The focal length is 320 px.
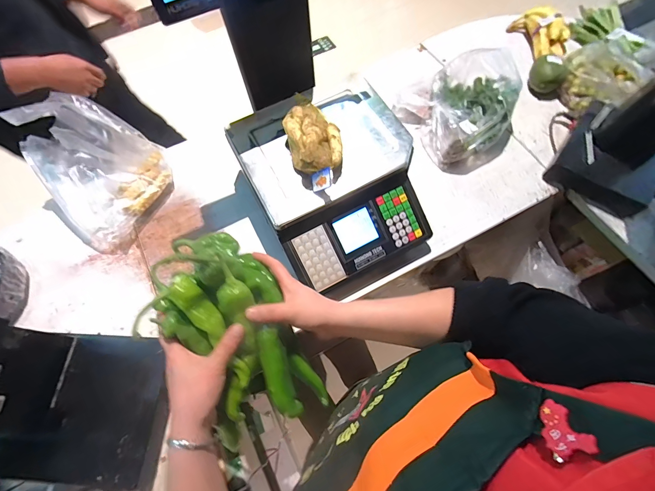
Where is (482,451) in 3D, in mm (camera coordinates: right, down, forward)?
(108, 144, 223)

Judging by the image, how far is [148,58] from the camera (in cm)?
118.0

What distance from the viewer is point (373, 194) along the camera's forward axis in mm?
684

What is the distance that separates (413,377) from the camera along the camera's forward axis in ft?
1.140

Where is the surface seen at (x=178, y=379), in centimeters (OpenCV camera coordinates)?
(-17.0, 15.3, 36.4)

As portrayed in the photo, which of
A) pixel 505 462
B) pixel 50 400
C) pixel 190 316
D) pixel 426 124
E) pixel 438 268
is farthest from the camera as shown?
pixel 438 268

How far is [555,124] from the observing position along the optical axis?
0.863m

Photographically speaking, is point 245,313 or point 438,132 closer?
point 245,313

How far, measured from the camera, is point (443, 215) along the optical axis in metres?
0.787

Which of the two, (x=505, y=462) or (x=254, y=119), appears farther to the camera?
(x=254, y=119)

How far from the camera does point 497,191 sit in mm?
805

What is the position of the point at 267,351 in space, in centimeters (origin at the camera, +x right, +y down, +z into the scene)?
(-7.4, 13.1, 39.5)

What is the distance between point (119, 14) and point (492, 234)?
132.6 centimetres

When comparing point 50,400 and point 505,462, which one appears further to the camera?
point 50,400

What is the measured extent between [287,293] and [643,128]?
959mm

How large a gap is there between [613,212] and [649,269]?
0.468 ft

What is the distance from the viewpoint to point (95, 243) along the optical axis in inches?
30.51

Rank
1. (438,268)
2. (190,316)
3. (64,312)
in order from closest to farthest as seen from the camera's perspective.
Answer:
1. (190,316)
2. (64,312)
3. (438,268)

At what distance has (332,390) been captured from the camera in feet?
4.513

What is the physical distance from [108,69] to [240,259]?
40.78 inches

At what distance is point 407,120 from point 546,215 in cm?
46.8

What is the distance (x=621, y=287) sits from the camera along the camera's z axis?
927mm

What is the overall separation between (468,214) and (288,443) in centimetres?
107.5
